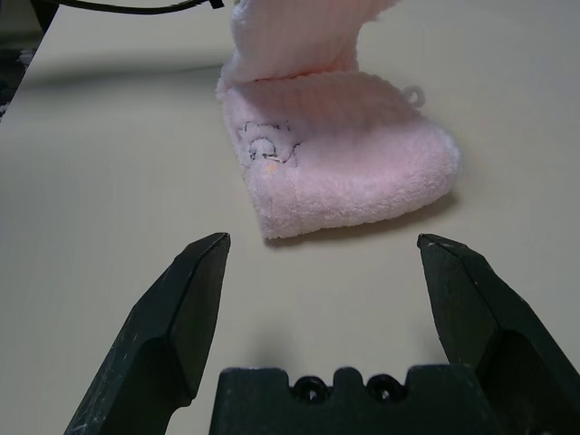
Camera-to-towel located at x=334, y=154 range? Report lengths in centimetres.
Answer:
21.4 cm
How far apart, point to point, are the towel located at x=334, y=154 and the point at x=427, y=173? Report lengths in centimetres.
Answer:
5.4 cm
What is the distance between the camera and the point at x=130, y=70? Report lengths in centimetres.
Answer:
33.5 cm
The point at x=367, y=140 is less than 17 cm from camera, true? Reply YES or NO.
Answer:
NO
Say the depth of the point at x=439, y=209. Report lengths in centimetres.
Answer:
21.9 cm
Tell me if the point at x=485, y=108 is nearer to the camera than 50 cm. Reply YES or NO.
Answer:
YES
